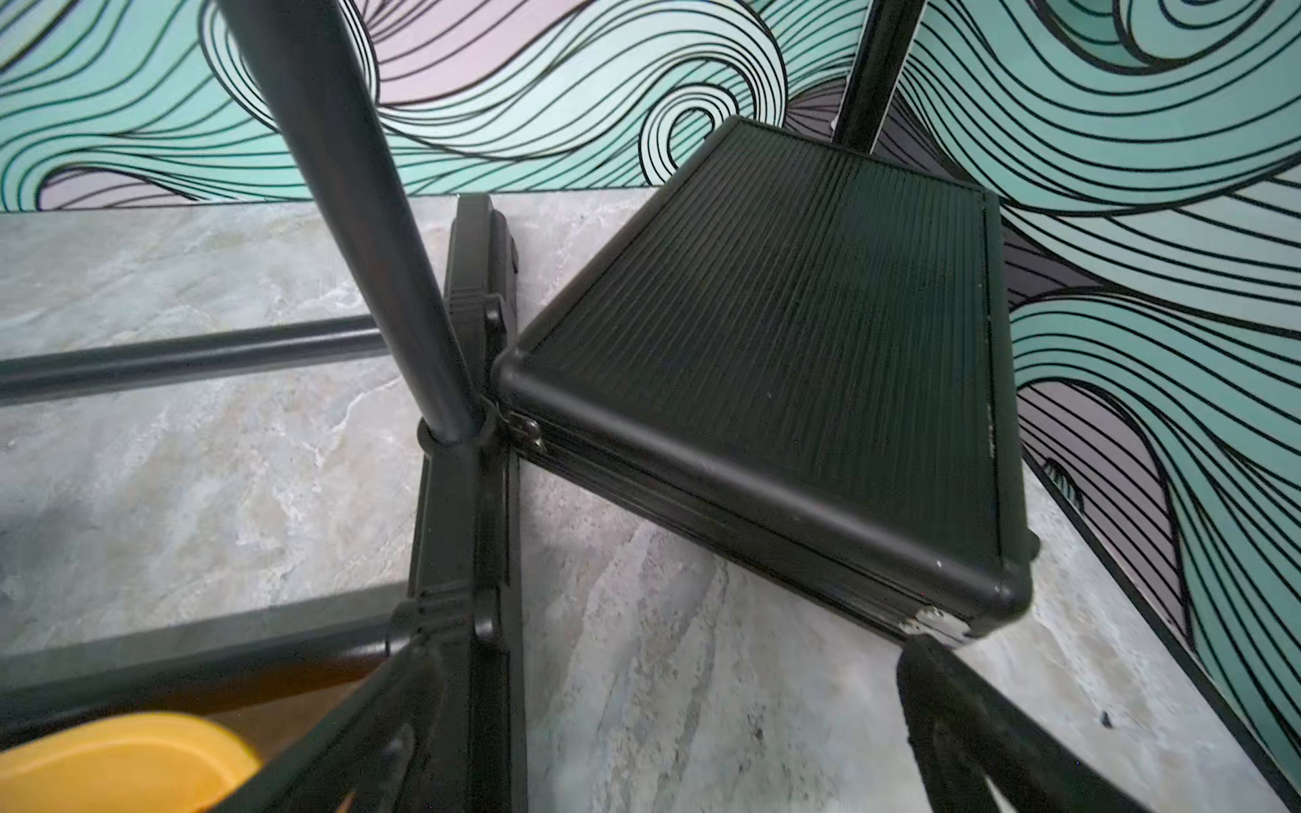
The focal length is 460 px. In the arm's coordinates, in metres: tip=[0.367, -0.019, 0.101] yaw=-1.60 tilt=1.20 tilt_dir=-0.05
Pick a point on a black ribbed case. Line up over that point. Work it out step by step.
Black ribbed case: pixel (811, 365)
Where the gripper would land: (642, 747)
Error right in the image: about 0.072 m
Error up in the image: about 0.133 m
Image right, in the arm's axes = (cos(yaw), sin(yaw)) = (cos(-1.60), sin(-1.60)) = (-0.029, -1.000)
Image up, in the arm's axes = (-sin(yaw), cos(yaw)) = (1.000, -0.029)
Move = error right * image right + error up * image up = 0.072 * (-0.029, -1.000) + 0.133 * (1.000, -0.029) = (0.131, -0.076) m
Goal = tip + move = (0.367, -0.019) + (0.131, -0.076) = (0.498, -0.095) m
Length of the move = sqrt(0.131^2 + (-0.076)^2) = 0.151 m
Lined up already (within 0.02 m)? 0.151 >= 0.02, so no
